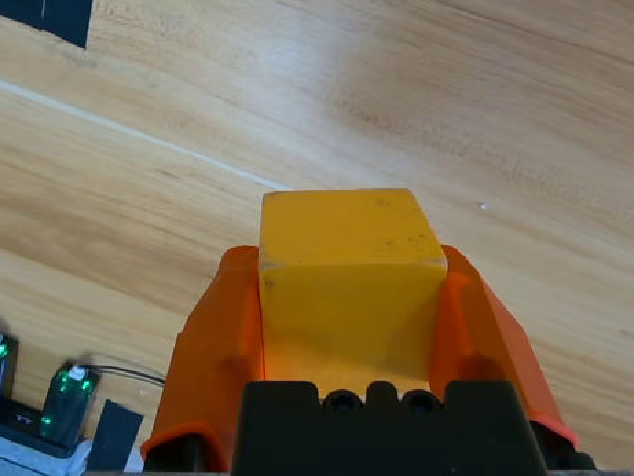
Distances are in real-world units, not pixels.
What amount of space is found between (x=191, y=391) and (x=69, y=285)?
22.4 centimetres

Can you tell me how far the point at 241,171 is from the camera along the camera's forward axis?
9.75 inches

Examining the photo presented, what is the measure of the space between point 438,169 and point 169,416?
17.5 cm

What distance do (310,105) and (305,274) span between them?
12.7cm

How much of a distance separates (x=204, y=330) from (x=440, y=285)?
0.177ft

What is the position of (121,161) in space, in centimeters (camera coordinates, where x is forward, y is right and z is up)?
(25.3, -9.2, 3.6)

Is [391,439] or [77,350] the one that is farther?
[77,350]

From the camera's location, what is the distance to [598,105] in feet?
0.707

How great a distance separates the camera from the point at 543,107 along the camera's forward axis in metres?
0.219

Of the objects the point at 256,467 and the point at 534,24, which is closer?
the point at 256,467

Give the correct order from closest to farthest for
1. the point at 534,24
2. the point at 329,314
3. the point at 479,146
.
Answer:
1. the point at 329,314
2. the point at 534,24
3. the point at 479,146

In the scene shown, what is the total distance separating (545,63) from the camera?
0.211 metres

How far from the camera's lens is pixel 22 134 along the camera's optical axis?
9.93 inches

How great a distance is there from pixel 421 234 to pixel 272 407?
0.214 ft

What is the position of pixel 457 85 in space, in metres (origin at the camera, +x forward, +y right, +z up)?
(0.219, 0.057, 0.062)

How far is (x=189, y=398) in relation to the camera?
9.4 centimetres

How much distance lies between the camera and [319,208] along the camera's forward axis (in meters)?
0.140

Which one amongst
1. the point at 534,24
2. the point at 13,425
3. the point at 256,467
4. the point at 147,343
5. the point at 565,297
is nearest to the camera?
the point at 256,467

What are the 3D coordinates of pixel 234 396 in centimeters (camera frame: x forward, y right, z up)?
(9.6, -1.5, -2.8)

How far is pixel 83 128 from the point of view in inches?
9.74

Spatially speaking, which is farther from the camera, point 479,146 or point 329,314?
point 479,146

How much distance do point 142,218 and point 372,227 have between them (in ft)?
0.545

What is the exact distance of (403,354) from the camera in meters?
0.133
